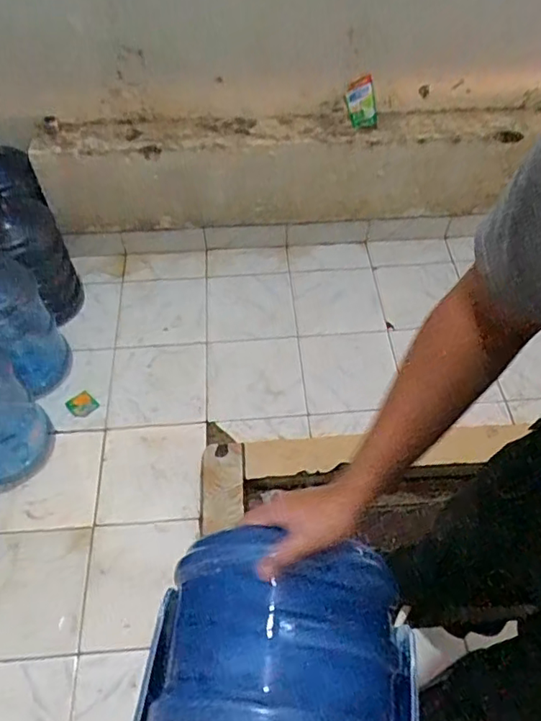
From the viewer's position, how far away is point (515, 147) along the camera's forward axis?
1.693 m

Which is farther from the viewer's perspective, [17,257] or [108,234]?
[108,234]

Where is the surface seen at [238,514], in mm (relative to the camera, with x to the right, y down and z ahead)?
(-77, 370, 1350)

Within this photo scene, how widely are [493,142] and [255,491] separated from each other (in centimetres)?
123.6

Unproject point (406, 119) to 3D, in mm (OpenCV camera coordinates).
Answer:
(399, -705, 1648)

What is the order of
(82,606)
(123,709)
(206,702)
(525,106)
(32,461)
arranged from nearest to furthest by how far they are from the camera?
(206,702) → (123,709) → (82,606) → (32,461) → (525,106)

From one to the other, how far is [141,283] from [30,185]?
1.465ft

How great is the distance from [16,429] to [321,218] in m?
1.104

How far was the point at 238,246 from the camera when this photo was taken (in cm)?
187.2

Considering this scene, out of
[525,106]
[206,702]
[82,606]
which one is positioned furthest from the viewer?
[525,106]

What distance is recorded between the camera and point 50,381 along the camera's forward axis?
1.585 metres

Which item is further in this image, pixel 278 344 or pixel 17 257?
pixel 278 344

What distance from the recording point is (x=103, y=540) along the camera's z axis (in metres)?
1.386

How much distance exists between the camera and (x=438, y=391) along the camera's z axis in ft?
1.865

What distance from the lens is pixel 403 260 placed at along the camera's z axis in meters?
1.882

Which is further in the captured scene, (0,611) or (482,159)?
(482,159)

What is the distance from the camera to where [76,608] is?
4.265 feet

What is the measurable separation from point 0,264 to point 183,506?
0.791 metres

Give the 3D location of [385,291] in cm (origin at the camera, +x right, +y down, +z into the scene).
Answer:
(38.0, -22.6, 185.2)

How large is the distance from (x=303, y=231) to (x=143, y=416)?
2.615 feet

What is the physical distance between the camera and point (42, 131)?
157.0cm

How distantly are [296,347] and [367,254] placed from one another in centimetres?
44.8

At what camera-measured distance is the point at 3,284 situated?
1.483 m
